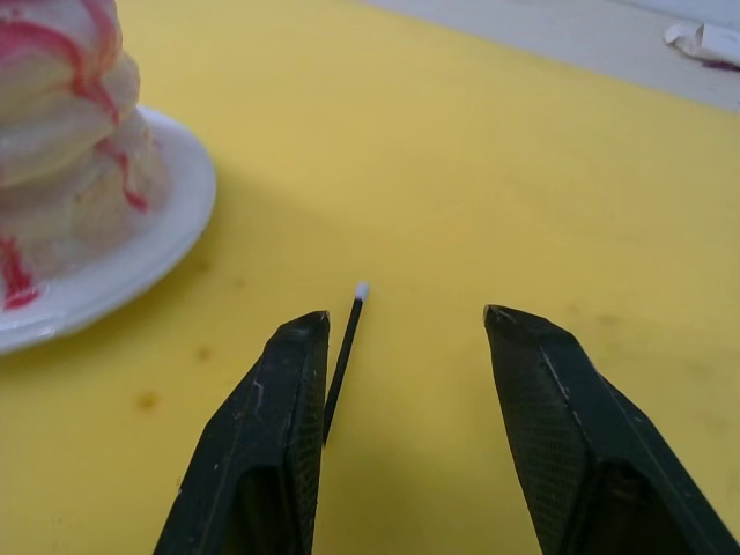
[request] Estimate how far from the lens the dark match at column 345, row 357 is. (in centimetres) Round it. Leave out the unit.
[reply] 13
[request] How far off is pixel column 280, row 343 from the dark match at column 345, row 357? (in centimetres) Round it. Leave out the unit.
[reply] 6
[request] At what distance from the camera does pixel column 133, row 390 appear? (in centimetres) Round it. Leave out the unit.
[reply] 12
[request] Please report the distance between the lens and pixel column 46, row 311. (in centimetres) Round it. Leave out the unit.
[reply] 12
[request] How far away from the viewer does pixel column 578, row 317 sit? (in centimetres) Round it. Leave out the unit.
[reply] 16
